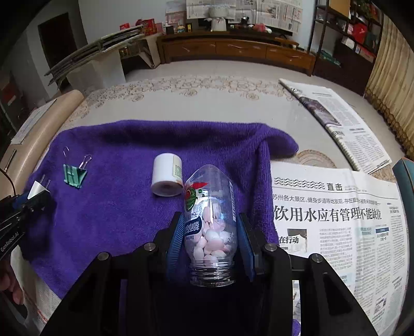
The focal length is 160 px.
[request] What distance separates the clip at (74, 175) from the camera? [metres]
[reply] 0.152 metres
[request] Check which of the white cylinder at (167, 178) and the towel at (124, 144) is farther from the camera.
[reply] the towel
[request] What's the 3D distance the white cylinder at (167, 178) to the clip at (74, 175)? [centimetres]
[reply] 14.3 centimetres
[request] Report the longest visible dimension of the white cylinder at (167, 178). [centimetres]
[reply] 4.1 centimetres
